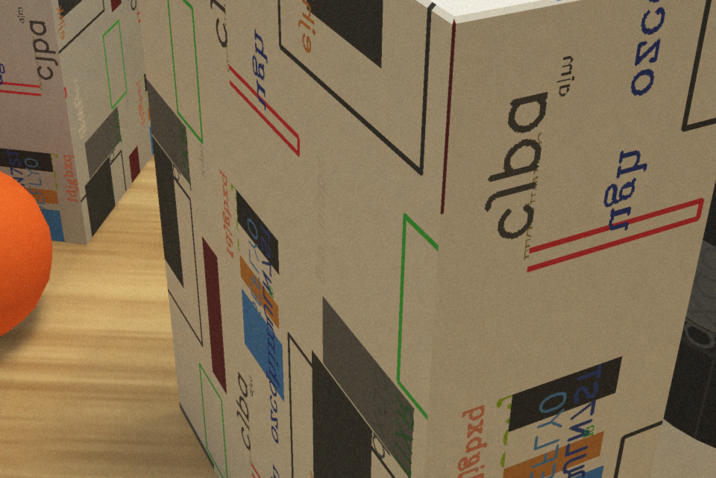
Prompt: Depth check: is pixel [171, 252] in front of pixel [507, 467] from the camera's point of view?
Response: no

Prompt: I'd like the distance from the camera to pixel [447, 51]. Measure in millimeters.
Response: 158 millimeters

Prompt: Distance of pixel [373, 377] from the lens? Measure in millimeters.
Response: 215 millimeters

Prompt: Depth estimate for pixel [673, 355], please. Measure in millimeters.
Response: 222 millimeters

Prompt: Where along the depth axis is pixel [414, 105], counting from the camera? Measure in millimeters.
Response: 172 millimeters

